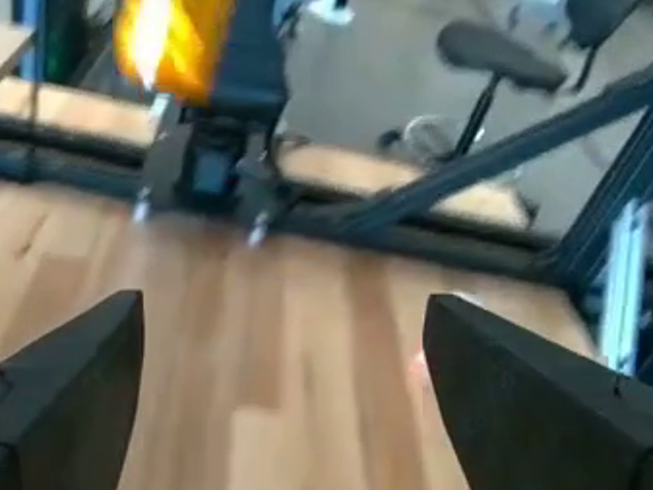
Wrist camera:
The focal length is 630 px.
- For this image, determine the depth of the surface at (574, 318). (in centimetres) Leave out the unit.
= 62.3
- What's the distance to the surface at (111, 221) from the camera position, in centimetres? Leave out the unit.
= 53.5
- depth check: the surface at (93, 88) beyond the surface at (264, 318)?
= Yes.
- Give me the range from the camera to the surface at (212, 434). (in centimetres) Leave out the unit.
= 40.4
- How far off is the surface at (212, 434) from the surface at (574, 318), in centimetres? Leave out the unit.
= 37.7
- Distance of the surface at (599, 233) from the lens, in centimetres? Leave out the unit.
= 61.0
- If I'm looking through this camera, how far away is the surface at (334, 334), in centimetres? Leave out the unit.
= 51.0
